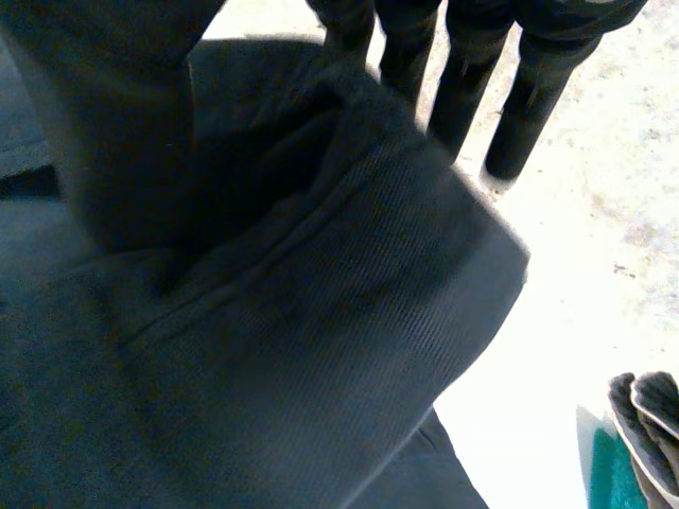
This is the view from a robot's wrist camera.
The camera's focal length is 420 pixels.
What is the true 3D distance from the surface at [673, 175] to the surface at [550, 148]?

roughly 15 centimeters

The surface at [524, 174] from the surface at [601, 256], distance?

roughly 16 centimeters

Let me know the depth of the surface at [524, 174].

roughly 63 centimeters

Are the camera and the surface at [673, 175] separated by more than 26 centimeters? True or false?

true

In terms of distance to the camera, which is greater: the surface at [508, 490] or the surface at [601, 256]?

the surface at [601, 256]

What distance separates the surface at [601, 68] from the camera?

roughly 55 centimeters

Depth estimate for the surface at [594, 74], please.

roughly 56 centimeters

